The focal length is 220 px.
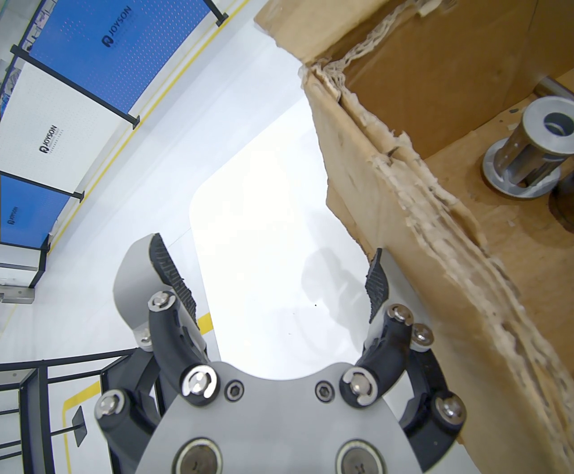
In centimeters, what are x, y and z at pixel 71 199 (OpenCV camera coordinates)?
(-286.2, -59.9, 281.1)

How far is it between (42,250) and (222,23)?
406.9 centimetres

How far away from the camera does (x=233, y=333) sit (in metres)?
0.284

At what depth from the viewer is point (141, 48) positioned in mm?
1878

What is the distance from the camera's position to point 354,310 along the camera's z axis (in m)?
0.221

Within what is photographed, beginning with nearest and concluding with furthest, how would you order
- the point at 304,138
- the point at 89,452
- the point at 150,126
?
the point at 304,138
the point at 89,452
the point at 150,126

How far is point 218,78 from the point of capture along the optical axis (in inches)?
68.16

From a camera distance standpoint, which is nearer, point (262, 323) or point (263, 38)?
point (262, 323)

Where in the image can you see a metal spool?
(529, 157)

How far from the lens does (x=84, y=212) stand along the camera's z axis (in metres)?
2.601

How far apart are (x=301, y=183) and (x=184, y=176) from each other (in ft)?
5.280

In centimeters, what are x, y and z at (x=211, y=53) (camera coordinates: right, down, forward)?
(-61.3, -174.5, 189.5)

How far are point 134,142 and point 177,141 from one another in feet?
2.865

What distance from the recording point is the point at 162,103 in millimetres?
2165

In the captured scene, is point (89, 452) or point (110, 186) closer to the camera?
point (89, 452)

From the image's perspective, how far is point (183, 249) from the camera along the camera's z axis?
1.463 metres

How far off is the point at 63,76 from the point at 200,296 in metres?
2.469

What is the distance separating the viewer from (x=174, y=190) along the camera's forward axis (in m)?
1.669
